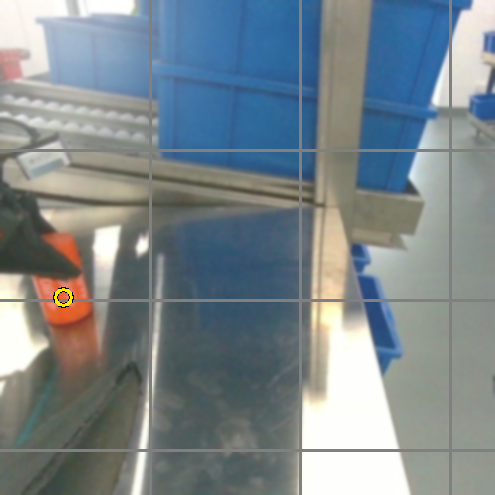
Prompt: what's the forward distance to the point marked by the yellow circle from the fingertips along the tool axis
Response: About 0.283 m

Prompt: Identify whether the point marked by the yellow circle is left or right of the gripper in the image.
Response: Left

